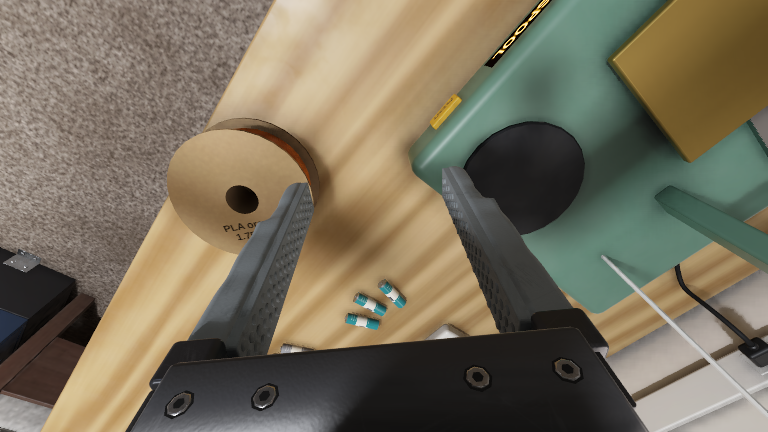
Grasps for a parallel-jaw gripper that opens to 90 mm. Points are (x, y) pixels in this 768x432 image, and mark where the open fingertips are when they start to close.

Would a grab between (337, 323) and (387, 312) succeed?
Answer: No

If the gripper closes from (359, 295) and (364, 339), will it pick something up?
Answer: No

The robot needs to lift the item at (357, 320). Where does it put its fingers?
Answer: [[333, 309], [390, 326]]

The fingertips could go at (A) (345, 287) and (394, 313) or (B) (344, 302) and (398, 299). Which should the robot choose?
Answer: A

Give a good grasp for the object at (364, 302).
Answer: [[363, 311], [378, 290]]

